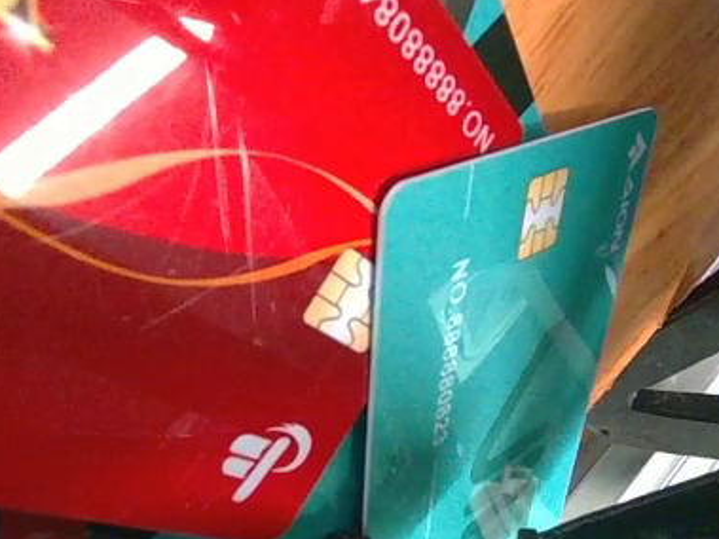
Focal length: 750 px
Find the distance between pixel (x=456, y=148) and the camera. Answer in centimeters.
~7.6cm
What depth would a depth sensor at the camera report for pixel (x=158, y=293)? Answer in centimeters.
~5.9cm
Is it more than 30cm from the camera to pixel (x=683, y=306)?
no
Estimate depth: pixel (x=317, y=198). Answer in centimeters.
~6.6cm
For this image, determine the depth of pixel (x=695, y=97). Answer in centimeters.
~11.0cm
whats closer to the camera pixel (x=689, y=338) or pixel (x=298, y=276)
pixel (x=298, y=276)
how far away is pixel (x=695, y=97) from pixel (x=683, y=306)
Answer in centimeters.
~4.5cm
